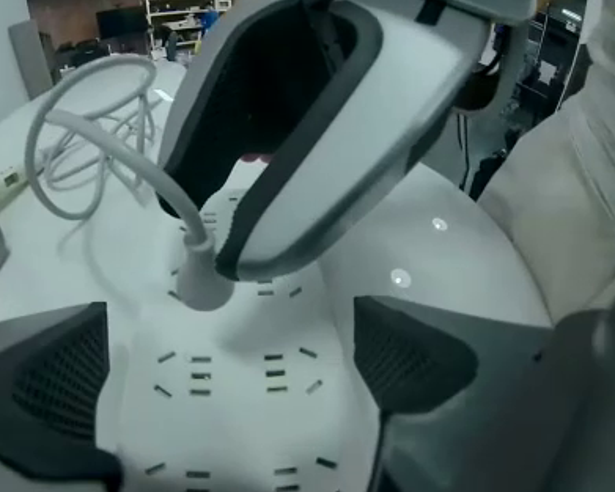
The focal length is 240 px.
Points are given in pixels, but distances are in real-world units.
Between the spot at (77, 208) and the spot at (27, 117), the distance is 41.7 centimeters.
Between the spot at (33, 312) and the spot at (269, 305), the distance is 15.4 centimeters.
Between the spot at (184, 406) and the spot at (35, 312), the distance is 12.7 centimeters.
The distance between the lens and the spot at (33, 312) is 9.1 centimeters.
